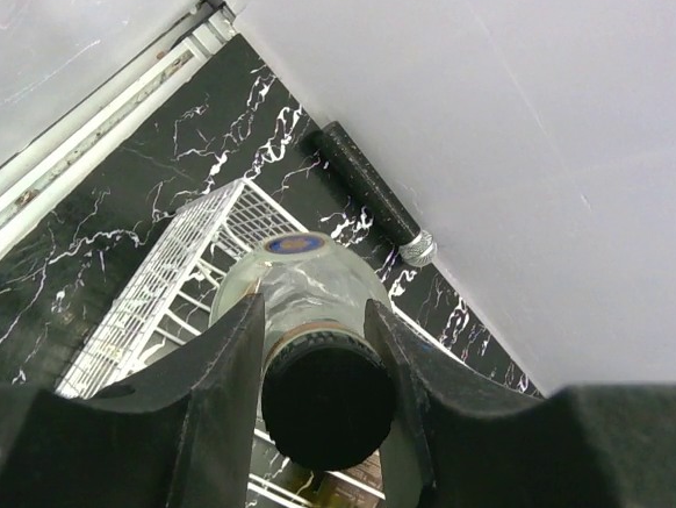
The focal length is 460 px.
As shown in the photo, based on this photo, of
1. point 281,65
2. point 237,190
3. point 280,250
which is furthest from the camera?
point 281,65

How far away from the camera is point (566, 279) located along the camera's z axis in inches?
24.05

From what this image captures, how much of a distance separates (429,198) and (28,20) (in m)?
0.48

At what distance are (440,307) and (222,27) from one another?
1.580 feet

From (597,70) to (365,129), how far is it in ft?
0.83

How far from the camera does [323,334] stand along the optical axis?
0.11m

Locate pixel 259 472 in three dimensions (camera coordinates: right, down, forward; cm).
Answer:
(-8.4, 23.3, 48.0)

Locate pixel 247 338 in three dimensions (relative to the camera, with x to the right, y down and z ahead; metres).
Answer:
(-0.022, 0.020, 0.109)

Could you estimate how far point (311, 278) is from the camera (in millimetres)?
146

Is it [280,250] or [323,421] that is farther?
[280,250]

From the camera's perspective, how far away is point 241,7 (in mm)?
510

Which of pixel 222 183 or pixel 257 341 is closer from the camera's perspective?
pixel 257 341

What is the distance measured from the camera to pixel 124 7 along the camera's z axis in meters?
0.31

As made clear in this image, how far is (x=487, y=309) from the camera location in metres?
0.74

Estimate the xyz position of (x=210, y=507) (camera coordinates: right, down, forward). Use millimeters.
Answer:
(-21, 43, 76)

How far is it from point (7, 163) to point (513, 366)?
30.73 inches

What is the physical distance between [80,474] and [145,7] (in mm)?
399

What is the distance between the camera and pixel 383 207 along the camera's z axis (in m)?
0.59

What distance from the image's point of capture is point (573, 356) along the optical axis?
0.74 m

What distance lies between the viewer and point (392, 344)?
102 millimetres

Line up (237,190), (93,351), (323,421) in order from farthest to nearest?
(93,351) → (237,190) → (323,421)

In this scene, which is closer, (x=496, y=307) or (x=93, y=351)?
(x=93, y=351)

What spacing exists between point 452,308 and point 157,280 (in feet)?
1.59
